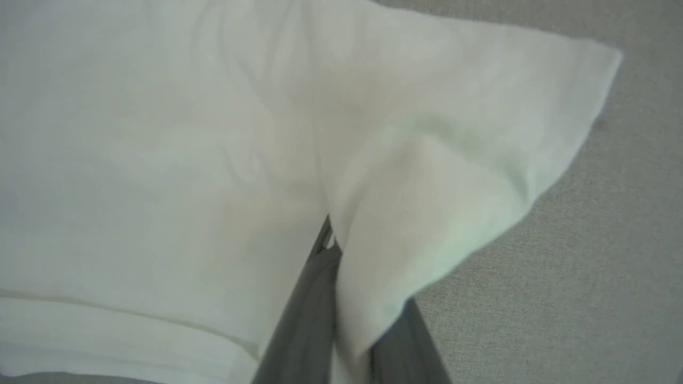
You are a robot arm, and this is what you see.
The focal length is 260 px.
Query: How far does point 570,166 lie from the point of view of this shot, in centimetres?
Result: Estimated at 16.4 centimeters.
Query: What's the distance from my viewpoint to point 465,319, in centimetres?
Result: That's 16.2 centimeters.
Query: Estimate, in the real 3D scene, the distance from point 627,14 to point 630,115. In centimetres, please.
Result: It comes to 7.2 centimeters.
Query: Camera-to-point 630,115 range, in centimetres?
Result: Approximately 17.0 centimeters.
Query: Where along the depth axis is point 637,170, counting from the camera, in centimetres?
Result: It's roughly 16.9 centimeters from the lens.
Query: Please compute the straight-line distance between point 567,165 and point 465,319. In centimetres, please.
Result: It's about 11.8 centimeters.
